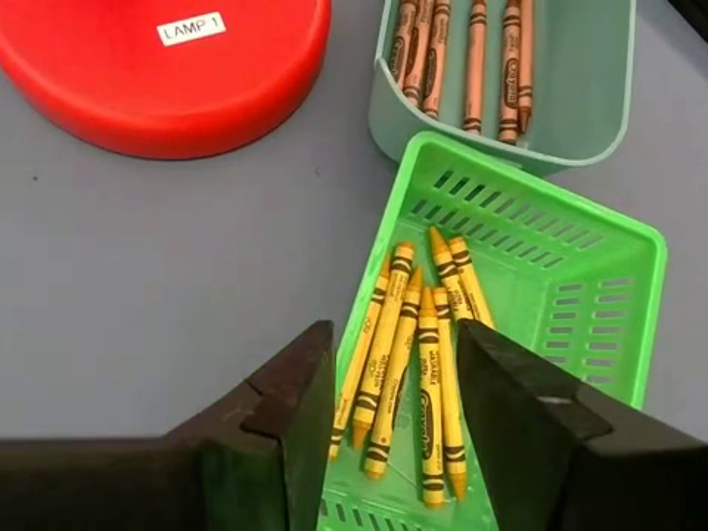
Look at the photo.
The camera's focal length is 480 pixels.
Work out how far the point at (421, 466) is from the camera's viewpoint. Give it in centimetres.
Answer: 20.5 cm
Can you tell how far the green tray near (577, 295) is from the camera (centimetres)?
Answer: 21.8 cm
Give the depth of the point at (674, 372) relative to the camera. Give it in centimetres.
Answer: 24.1 cm
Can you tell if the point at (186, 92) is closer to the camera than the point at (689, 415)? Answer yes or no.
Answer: yes
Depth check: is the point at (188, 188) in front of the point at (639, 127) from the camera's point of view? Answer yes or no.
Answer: yes
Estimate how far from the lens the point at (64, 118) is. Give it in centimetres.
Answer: 18.8 cm
